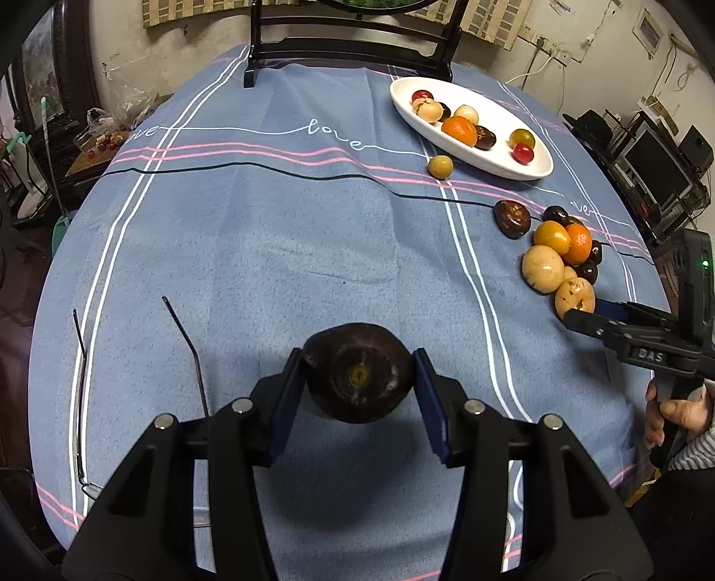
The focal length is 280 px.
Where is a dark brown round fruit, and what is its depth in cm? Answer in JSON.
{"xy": [358, 370], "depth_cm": 10.5}
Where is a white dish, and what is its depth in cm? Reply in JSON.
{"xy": [495, 118], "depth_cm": 36.1}
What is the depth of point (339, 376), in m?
0.10
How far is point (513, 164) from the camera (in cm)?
30.9
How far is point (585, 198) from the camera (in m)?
0.33
